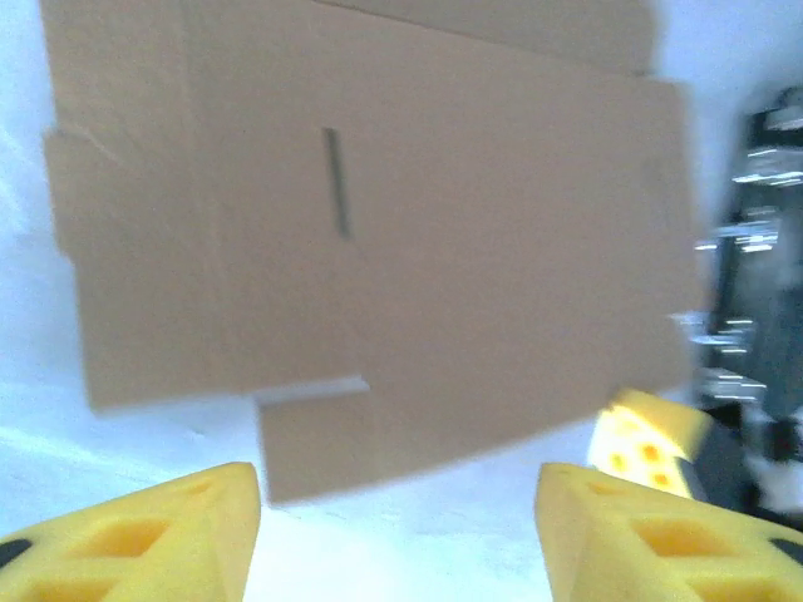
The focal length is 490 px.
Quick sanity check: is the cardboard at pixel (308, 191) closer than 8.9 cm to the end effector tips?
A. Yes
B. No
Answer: B
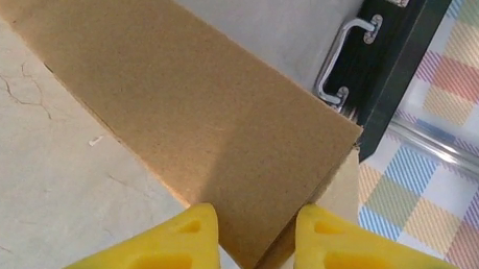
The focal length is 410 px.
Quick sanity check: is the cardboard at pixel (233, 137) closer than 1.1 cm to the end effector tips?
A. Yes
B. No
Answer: B
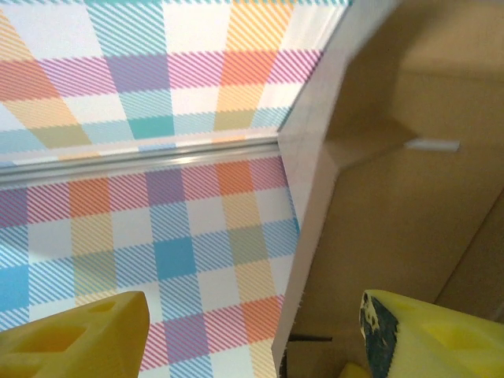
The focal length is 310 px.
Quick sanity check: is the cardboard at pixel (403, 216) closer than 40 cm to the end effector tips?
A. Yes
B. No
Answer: A
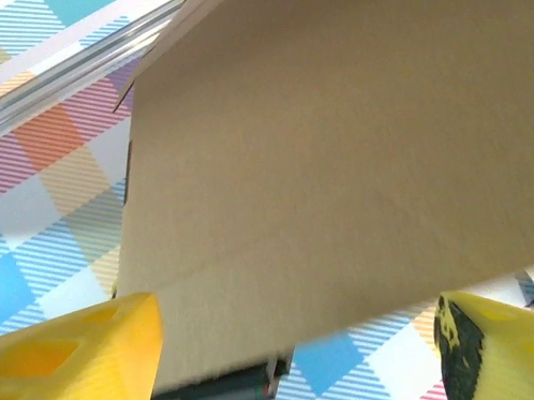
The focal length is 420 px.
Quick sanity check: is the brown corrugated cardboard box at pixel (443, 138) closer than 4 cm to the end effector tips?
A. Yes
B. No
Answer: B
